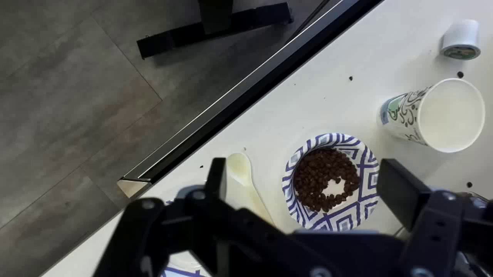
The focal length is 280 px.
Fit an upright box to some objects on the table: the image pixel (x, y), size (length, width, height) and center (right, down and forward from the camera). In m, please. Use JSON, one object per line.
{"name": "paper cup", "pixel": [448, 115], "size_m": [0.086, 0.084, 0.109], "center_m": [0.243, -0.030, 0.388]}

